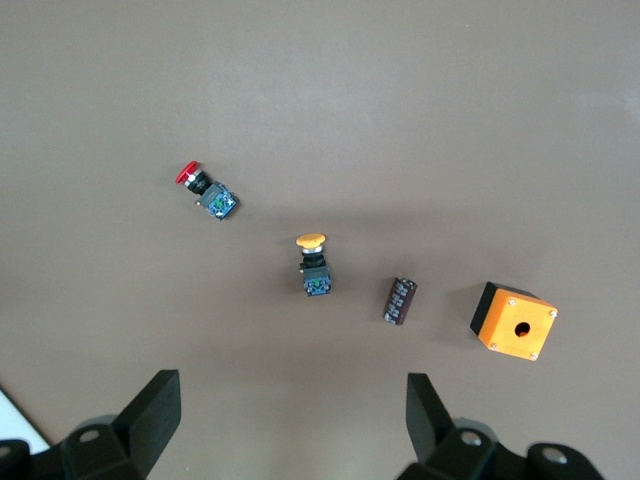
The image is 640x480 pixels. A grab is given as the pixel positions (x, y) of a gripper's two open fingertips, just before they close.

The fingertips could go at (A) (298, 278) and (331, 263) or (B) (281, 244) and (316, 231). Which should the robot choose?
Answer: A

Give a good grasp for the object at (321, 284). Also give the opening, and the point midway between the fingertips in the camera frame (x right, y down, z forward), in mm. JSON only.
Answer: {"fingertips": [[292, 266], [334, 259]], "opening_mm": 59, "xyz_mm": [-13, 30, 536]}

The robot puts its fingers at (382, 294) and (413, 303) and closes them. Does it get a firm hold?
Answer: Yes

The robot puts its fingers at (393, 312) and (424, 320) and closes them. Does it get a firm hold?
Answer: No

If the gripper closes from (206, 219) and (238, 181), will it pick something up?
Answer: Yes

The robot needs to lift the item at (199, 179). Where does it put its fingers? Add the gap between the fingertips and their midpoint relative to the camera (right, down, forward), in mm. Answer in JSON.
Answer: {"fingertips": [[194, 207], [223, 174]], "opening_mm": 59, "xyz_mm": [-149, -66, 509]}

